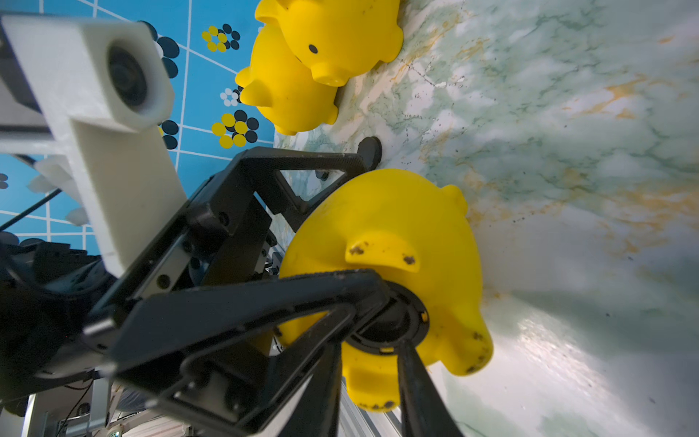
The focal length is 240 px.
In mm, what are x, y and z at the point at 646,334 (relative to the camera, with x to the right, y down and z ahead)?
(112, 45, 97)

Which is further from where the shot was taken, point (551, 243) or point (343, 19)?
point (343, 19)

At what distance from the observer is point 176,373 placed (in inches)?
3.01

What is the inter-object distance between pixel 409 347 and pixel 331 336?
0.030 meters

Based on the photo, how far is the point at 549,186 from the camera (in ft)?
0.414

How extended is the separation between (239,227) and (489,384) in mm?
170

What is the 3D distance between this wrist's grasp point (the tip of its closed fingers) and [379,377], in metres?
0.027

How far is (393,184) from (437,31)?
0.153 m

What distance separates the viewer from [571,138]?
0.395 ft

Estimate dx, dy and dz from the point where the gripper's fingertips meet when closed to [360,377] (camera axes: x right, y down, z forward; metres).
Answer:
(-0.002, 0.020, 0.018)

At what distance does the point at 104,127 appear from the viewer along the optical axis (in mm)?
85

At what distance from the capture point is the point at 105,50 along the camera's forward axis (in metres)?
0.079

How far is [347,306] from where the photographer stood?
88 mm

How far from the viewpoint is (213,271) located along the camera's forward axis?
12.2 cm

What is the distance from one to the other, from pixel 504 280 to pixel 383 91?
0.189 metres

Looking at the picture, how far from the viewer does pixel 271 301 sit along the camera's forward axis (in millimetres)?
78

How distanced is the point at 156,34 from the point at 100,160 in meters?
0.604

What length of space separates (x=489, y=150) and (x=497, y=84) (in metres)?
0.038

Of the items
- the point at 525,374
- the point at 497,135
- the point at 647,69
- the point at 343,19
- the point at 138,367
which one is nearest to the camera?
the point at 138,367

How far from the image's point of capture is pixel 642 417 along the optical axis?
0.096m

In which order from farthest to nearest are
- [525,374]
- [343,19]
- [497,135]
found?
1. [343,19]
2. [497,135]
3. [525,374]

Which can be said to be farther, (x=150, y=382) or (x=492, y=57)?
(x=492, y=57)

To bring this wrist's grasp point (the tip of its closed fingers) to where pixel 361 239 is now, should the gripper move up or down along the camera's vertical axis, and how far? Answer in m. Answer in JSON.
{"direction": "up", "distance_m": 0.041}

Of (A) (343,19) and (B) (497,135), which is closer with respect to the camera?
(B) (497,135)

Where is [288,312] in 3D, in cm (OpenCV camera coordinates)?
(-2.5, 3.1, 8.3)

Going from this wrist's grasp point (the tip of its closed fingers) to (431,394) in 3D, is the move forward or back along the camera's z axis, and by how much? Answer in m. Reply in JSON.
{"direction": "back", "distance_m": 0.028}

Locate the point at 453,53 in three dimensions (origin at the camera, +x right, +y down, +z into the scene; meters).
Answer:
(0.066, -0.109, 0.179)
